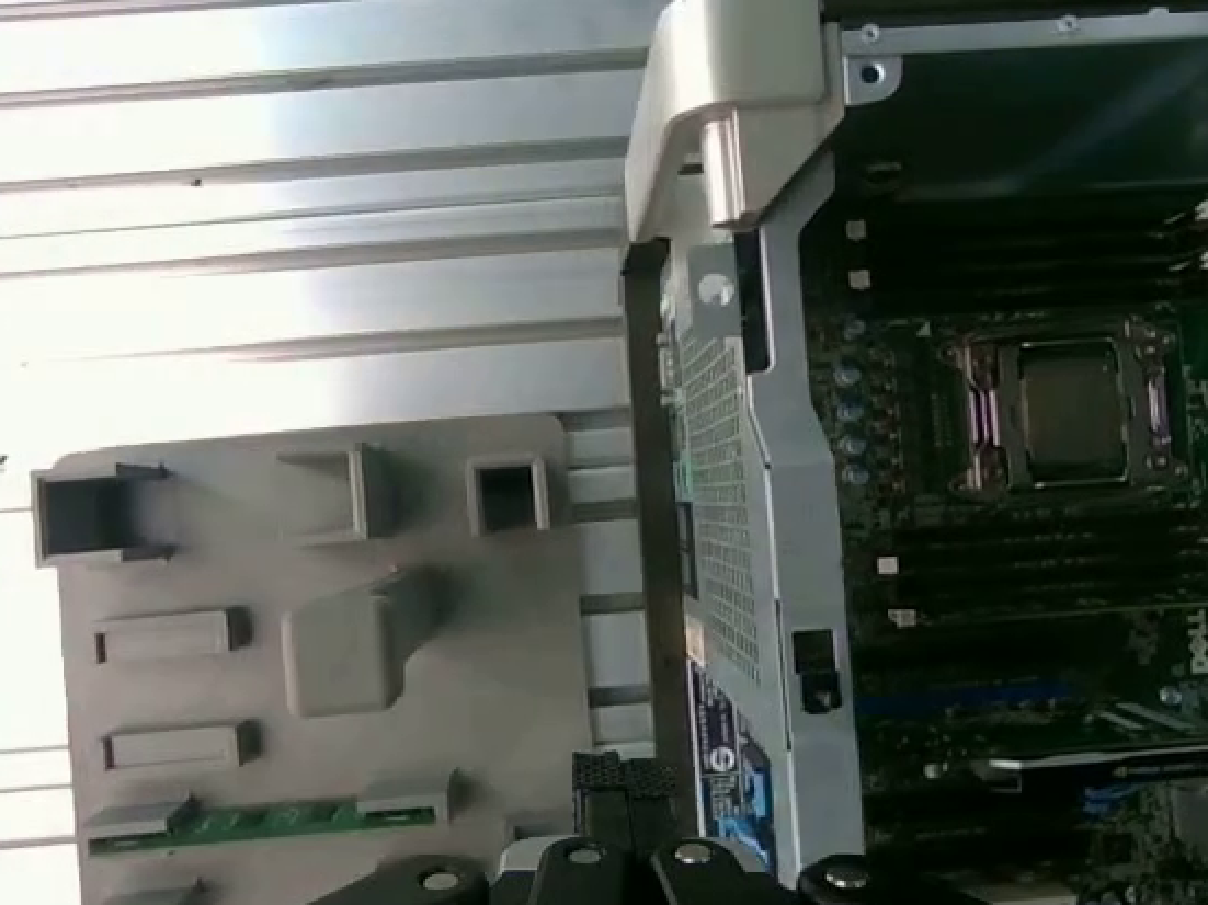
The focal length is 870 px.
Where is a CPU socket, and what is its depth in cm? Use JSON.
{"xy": [1066, 402], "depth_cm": 35.6}
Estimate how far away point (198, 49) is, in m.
0.378
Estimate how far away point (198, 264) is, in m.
0.376
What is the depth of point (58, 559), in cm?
32.6
